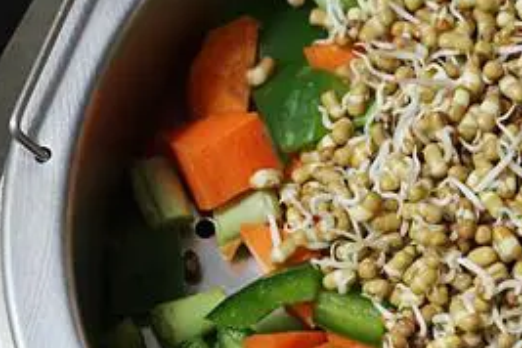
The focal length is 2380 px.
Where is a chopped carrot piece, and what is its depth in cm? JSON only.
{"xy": [221, 155], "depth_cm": 53.1}
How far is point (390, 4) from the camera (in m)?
0.540
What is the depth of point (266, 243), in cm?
52.9
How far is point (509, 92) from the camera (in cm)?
52.4
